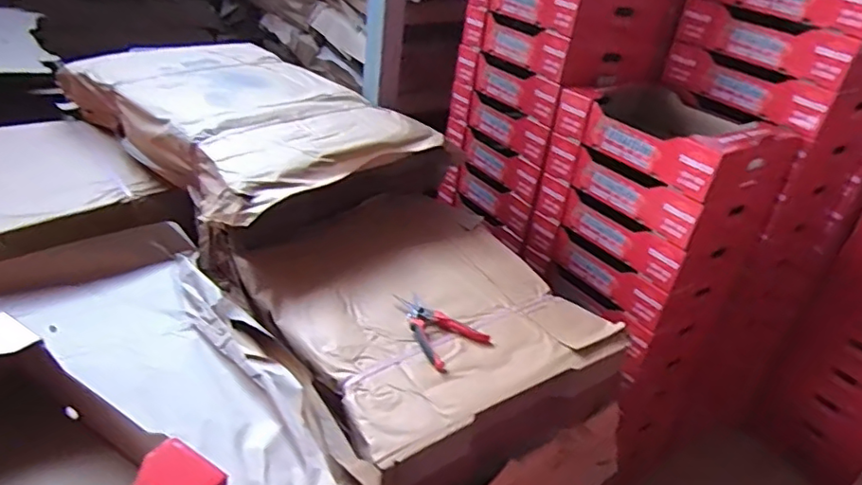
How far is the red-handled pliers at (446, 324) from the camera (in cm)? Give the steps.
Opposite edges: (395, 294), (443, 373)
True span across the view: about 15.5 cm
Apparent span = sqrt((443 - 395)^2 + (373 - 294)^2) = 92 px
Focal length: about 600 px
Depth = focal length * true span / apparent span = 600 * 15.5 / 92 = 101.1 cm
